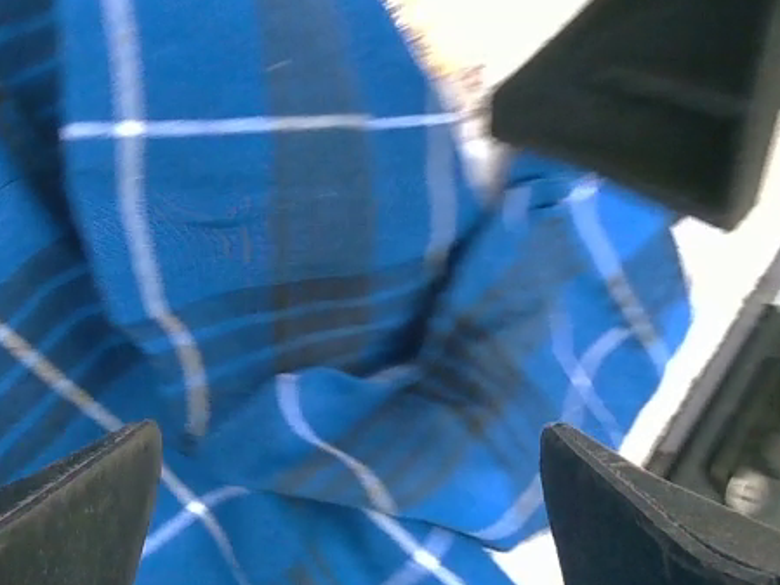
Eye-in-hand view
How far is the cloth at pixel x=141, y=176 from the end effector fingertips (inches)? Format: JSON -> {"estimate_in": 3.0}
